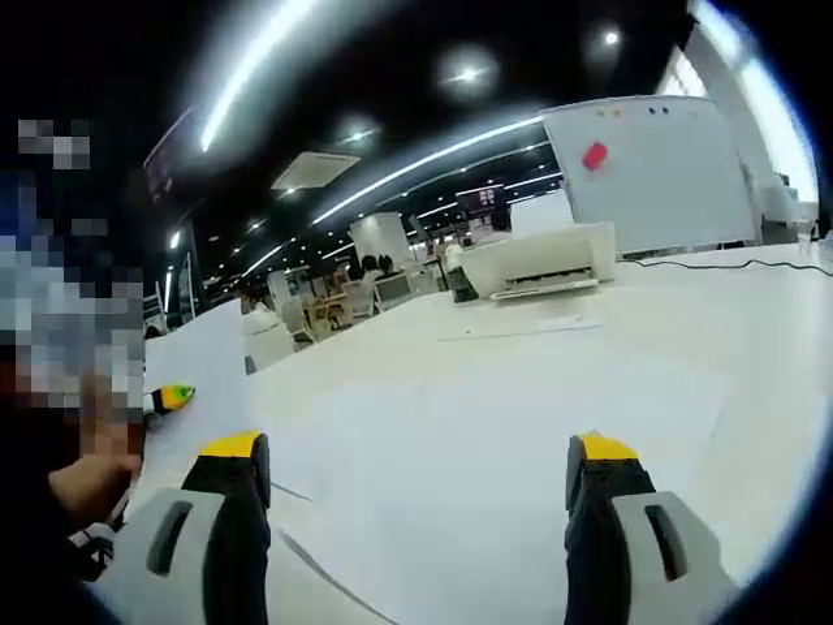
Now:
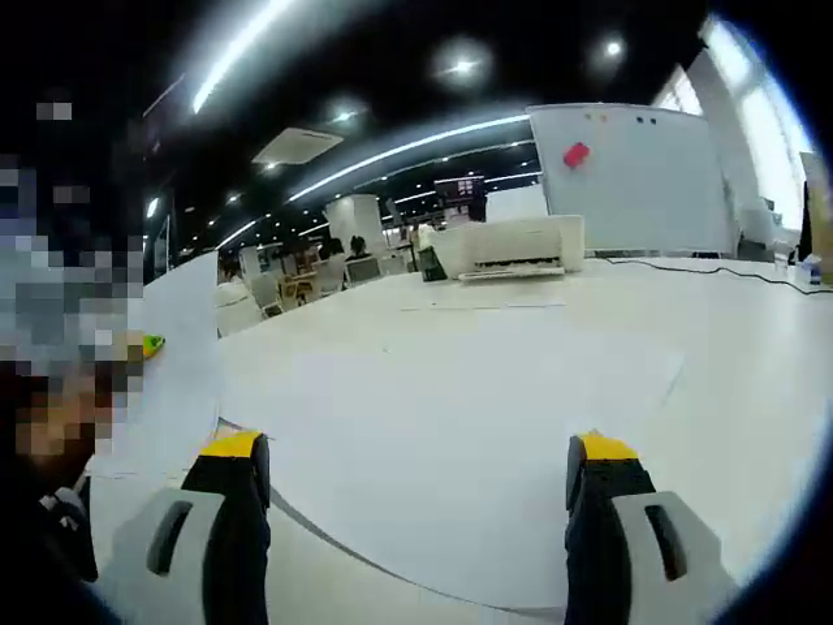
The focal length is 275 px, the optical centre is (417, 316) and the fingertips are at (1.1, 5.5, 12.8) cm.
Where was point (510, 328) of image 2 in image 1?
[548, 358]
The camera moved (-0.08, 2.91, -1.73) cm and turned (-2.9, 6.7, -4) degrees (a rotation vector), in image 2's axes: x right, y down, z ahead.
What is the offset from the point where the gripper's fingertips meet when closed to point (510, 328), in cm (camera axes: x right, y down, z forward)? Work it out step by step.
Match in image 1: (548, 358)
Lens distortion: too large to triangulate
Estimated depth ≈ 33.2 cm
Right of the camera ≈ 11.8 cm
Down from the camera ≈ 1.5 cm
From the fingertips = (right, down, depth) − fingertips = (11.8, 1.5, 33.2) − (1.1, 5.5, 12.8) = (10.7, -4.0, 20.4) cm
If I closed now, would that point be between the fingertips? no
